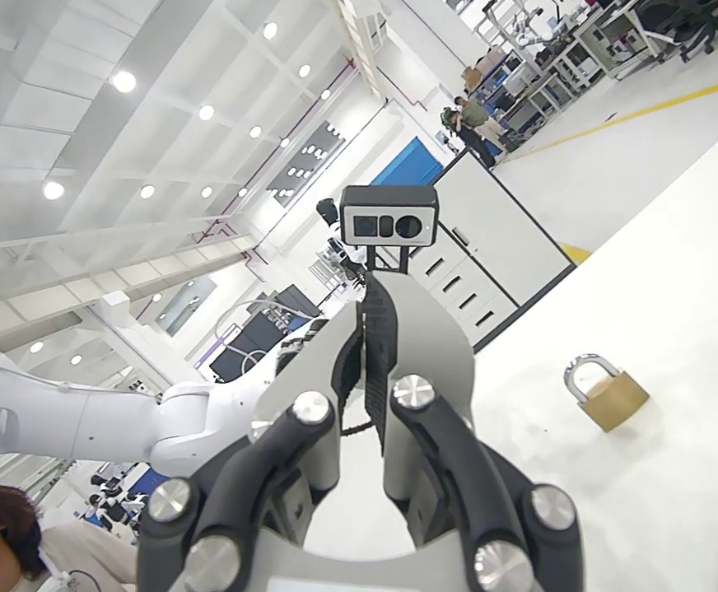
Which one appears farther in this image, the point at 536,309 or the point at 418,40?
the point at 418,40

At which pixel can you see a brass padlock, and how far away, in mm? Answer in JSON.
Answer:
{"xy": [608, 395], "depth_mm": 300}

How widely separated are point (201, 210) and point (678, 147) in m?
5.817

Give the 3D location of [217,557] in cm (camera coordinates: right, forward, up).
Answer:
(-2.2, 5.9, -4.1)

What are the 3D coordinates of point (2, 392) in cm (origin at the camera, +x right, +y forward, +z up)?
(-43.2, 43.6, -11.7)

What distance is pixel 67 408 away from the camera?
46.8 cm

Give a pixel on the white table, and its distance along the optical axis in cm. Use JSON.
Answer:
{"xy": [717, 278], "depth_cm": 32.7}

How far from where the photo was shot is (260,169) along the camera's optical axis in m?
6.309

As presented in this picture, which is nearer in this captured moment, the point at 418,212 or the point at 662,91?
the point at 418,212

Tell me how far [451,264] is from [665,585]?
185.5 centimetres

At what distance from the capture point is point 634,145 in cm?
280.5

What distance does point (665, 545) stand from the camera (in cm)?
21.3

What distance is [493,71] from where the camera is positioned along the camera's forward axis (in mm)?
5370

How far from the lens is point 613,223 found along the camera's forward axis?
7.233 ft

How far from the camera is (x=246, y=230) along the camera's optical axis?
21.212 feet

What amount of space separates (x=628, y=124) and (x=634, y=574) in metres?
3.941

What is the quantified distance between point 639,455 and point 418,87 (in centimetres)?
669.8

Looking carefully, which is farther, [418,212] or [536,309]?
[536,309]

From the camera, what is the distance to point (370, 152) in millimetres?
6115
